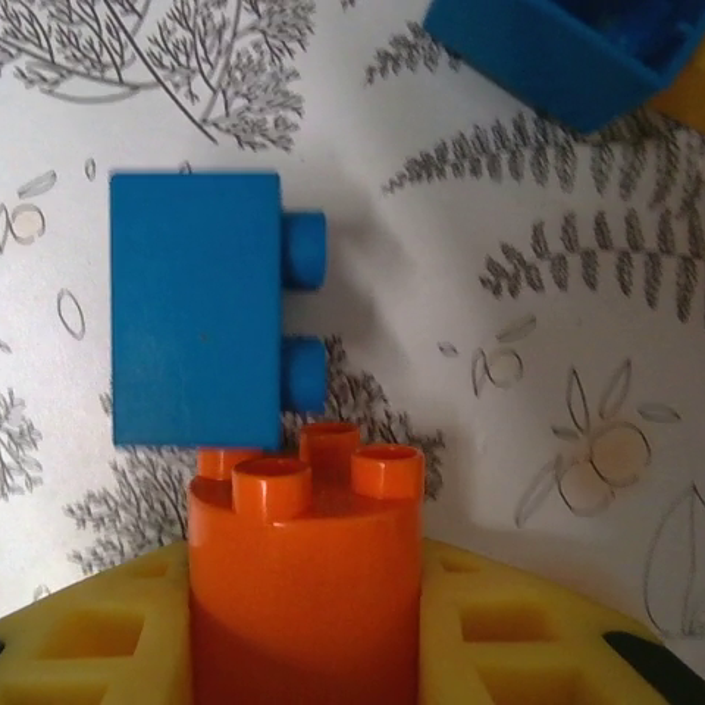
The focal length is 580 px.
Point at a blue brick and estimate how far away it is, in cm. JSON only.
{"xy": [196, 350], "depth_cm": 6.5}
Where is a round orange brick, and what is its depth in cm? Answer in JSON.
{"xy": [304, 566], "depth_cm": 6.4}
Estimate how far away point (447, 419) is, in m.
0.10
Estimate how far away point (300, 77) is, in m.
0.09
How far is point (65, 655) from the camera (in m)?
0.06
